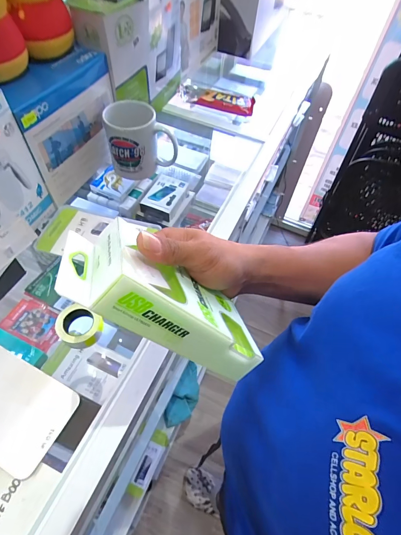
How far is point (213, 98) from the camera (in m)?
0.662
